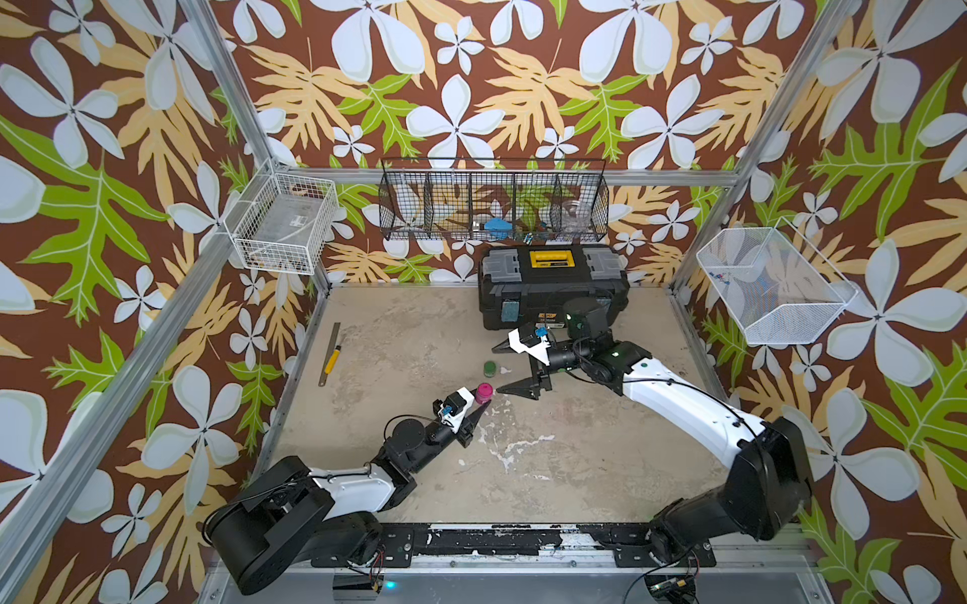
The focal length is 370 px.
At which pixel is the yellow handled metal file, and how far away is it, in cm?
(335, 351), 105.6 cm
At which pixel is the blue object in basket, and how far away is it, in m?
(500, 228), 0.959 m
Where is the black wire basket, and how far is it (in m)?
(473, 200), 0.991 m
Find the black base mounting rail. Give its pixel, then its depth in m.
(630, 545), 0.757 m
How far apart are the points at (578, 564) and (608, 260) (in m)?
0.755
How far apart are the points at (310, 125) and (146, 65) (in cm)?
30.5
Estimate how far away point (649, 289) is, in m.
1.263
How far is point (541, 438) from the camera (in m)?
0.905
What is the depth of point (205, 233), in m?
0.730
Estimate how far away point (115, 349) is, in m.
0.542
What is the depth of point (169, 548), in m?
0.643
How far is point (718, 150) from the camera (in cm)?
91.8
